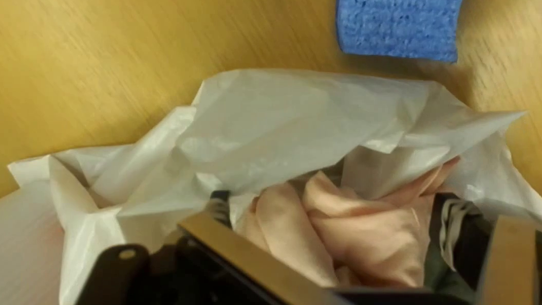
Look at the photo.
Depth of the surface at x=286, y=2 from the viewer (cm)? 22.9 cm.
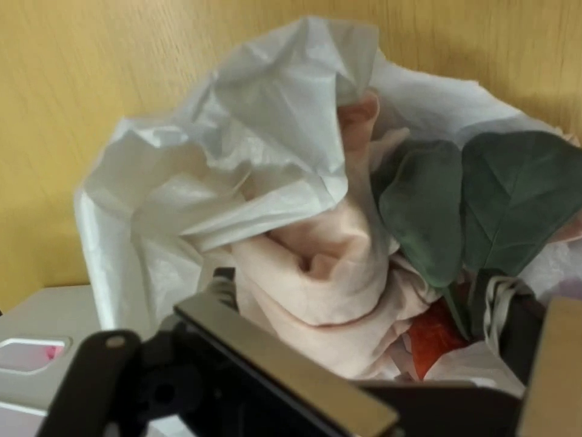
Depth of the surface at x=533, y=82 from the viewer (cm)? 23.9 cm.
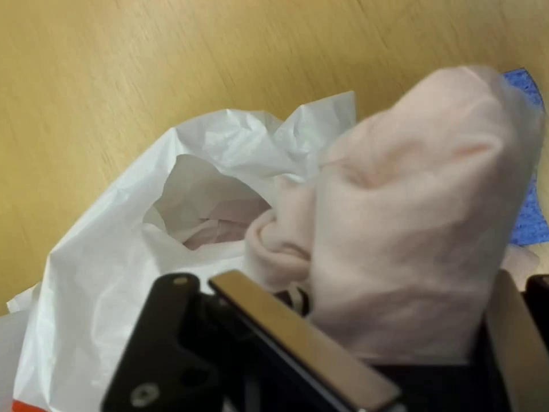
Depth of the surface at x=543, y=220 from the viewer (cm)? 27.1 cm.
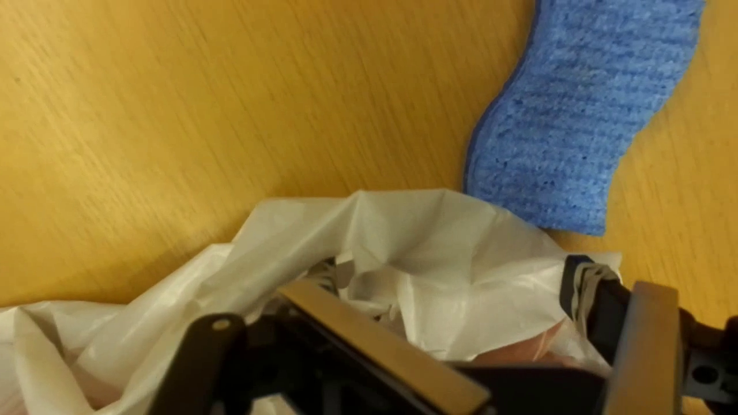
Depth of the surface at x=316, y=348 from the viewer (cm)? 10.1 cm.
